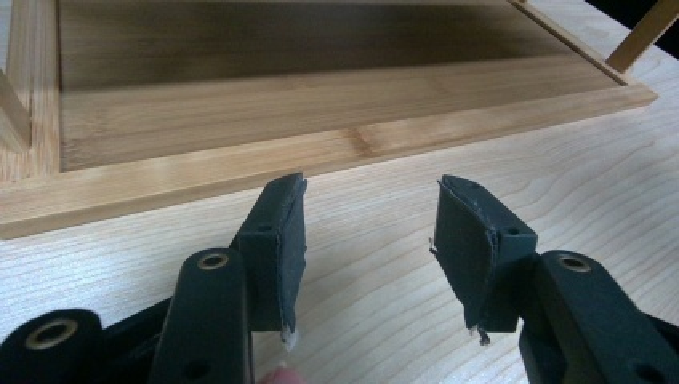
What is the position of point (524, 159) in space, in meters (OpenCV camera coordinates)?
(0.121, -0.022, 0.227)

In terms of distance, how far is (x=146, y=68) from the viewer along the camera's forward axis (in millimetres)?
197

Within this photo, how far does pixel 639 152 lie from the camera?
10.41 inches

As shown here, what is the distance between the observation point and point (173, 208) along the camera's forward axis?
151 mm

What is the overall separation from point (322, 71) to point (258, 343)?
174 millimetres

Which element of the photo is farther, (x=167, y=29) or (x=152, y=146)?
(x=167, y=29)

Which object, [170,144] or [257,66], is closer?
[170,144]

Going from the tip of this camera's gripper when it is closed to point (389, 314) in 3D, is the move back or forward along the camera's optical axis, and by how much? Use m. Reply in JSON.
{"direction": "forward", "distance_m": 0.028}

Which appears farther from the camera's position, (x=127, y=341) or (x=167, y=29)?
(x=167, y=29)

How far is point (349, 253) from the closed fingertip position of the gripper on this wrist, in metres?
0.047

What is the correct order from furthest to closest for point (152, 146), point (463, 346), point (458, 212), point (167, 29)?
point (167, 29)
point (152, 146)
point (463, 346)
point (458, 212)

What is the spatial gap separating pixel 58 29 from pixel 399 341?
24.9 centimetres

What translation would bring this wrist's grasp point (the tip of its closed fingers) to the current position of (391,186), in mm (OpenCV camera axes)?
(18, -11, 73)

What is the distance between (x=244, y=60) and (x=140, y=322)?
0.193 m

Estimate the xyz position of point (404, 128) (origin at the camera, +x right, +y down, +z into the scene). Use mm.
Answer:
(38, -37, 204)

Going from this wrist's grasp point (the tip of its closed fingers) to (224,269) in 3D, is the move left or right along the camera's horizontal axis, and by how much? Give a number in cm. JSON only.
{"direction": "left", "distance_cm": 3.2}

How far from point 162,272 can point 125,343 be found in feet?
0.253

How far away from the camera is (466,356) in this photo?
0.450 ft

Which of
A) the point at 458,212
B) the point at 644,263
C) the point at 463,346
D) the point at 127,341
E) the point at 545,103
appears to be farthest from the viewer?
the point at 545,103

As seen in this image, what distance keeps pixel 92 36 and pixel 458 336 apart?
25.5cm

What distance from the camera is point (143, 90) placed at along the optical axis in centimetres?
18.6

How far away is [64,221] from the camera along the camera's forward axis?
0.438 feet

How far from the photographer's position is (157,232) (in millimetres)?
143

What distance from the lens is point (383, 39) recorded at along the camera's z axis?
0.279 meters

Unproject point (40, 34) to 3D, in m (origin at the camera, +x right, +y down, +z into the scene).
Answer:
(-0.163, -0.087, 0.189)

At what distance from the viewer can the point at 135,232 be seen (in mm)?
141

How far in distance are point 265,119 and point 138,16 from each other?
0.122m
